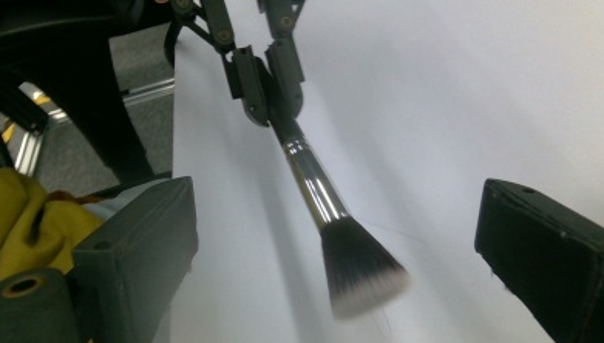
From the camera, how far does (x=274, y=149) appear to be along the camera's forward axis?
26.4 centimetres

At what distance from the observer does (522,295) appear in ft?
0.259

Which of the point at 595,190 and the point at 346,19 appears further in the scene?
the point at 346,19

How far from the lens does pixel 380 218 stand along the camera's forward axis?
22.0cm

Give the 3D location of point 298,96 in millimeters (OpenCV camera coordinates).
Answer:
(-1, -38, 170)

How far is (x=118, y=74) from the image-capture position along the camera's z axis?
146.1 cm

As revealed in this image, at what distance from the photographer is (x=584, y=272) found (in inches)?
2.44

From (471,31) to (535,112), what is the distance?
0.337 ft

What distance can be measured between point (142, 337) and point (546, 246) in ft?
0.285

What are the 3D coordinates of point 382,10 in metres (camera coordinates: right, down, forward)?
(0.082, -0.164, 0.339)

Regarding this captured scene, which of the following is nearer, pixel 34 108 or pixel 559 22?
pixel 559 22

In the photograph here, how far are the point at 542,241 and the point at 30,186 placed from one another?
46.0 centimetres

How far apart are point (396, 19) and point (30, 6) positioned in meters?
0.341

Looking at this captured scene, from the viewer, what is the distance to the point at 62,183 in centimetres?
125.5

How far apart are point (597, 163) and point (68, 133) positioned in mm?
1647

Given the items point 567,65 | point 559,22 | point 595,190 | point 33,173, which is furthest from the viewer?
point 33,173

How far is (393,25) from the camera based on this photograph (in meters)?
0.324

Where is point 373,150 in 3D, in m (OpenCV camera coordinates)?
(0.053, -0.016, 0.250)

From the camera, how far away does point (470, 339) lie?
176 millimetres

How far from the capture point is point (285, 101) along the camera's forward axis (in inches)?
6.60

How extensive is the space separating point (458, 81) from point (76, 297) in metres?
0.290

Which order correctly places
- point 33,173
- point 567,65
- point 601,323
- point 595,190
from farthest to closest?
point 33,173 > point 567,65 > point 595,190 > point 601,323

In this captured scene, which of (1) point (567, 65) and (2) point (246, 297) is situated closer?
(2) point (246, 297)
